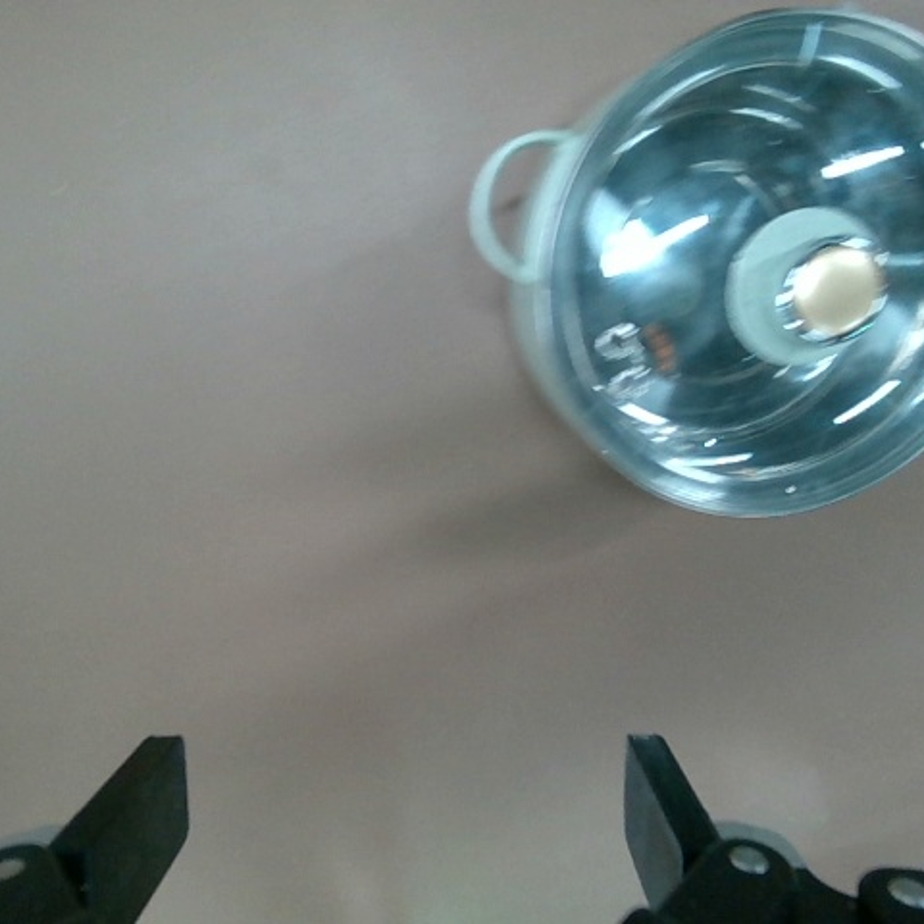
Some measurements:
Input: Find how much the lid @ 788,239 is above or below the end effector axis, per the wrist camera. Reply in plain English.
Output: Roughly 14.8cm up.
Input: Is the lid @ 788,239 positioned to the left or right of the gripper in this frame? Reply in plain English.
Output: My answer: right.
Input: Along the direction of approach, how far does the lid @ 788,239 lie ahead of the tips? Reply in plain English.
Output: About 17.3cm, forward only.
